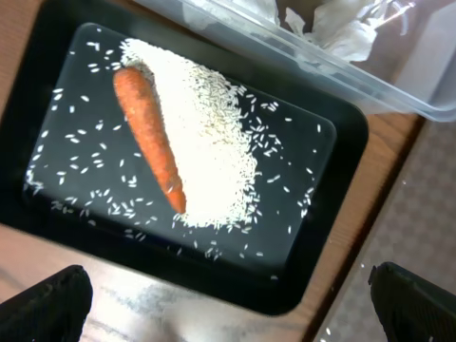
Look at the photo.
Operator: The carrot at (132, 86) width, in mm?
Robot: About 24 mm, judging by the image.
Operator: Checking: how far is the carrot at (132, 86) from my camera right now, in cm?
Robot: Roughly 24.4 cm.
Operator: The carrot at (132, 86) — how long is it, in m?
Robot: That's around 0.128 m.
